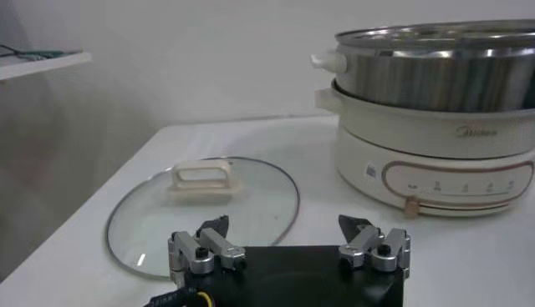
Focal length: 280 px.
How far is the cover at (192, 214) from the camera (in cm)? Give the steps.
Real size ≈ 28.3 cm
Edges: (106, 241), (295, 183)
Size in the image = √((295 - 106)² + (241 - 183)²) = 198 px
Depth = focal length · real size / size in the image = 280 · 28.3 / 198 = 40.0 cm
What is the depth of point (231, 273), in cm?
15.0
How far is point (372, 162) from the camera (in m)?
0.365
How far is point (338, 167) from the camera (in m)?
0.464
